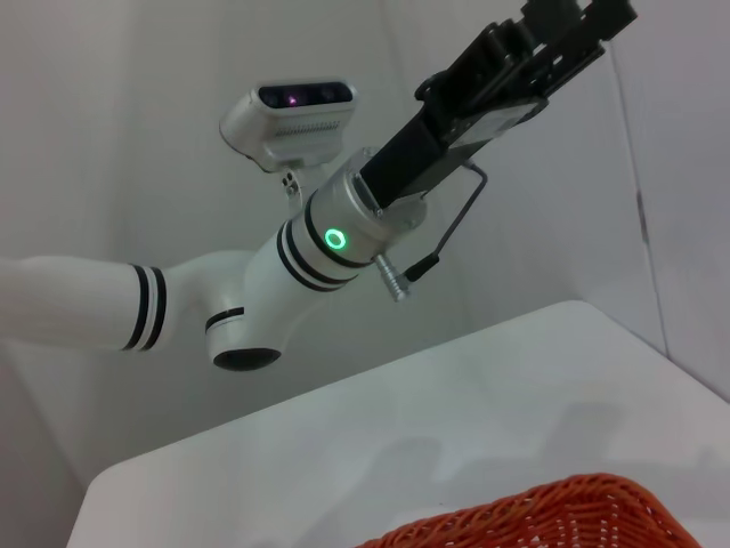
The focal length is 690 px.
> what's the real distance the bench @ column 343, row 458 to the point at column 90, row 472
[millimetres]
487 millimetres
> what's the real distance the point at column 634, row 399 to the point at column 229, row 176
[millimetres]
510 millimetres
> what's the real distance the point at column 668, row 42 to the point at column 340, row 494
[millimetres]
460 millimetres
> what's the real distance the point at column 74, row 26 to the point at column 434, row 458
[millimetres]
579 millimetres
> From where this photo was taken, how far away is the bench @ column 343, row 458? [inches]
26.7 inches
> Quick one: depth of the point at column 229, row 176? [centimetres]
83.0 centimetres
